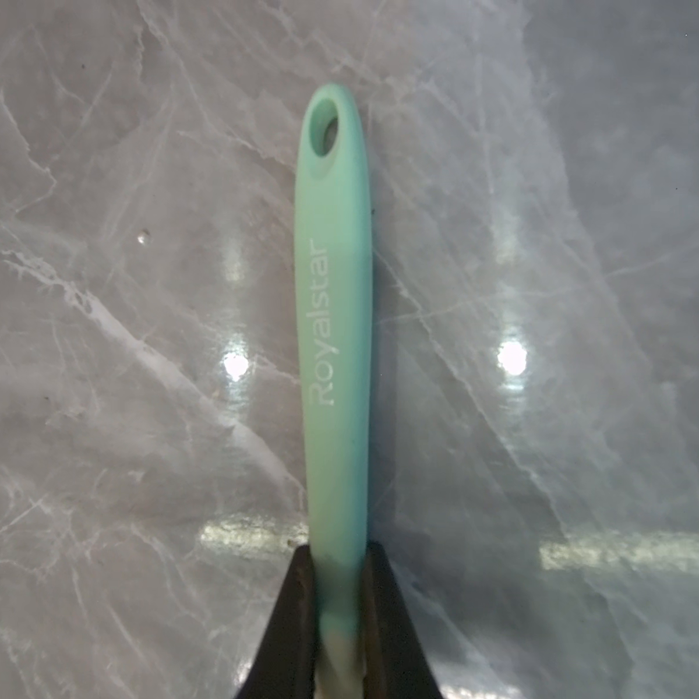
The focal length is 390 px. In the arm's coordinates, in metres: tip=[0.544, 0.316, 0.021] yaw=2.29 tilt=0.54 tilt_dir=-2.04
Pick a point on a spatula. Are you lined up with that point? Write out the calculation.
Spatula: pixel (331, 302)
Spot straight below the gripper: (342, 565)
Error right in the picture ≈ 0.000 m
Error up in the picture ≈ 0.059 m
Picture right, in the arm's axes = (cos(yaw), sin(yaw)) = (cos(2.29), sin(2.29)) = (-0.659, 0.752)
Picture up, in the arm's axes = (-sin(yaw), cos(yaw)) = (-0.752, -0.659)
Move = error right × picture right + error up × picture up = 0.000 × (-0.659, 0.752) + 0.059 × (-0.752, -0.659) = (-0.044, -0.039) m
Target = tip + move = (0.544, 0.316) + (-0.044, -0.039) = (0.500, 0.277) m
Distance to move = √((-0.044)² + (-0.039)²) = 0.059 m
Lined up (within 0.02 m)? 0.059 ≥ 0.02, so no
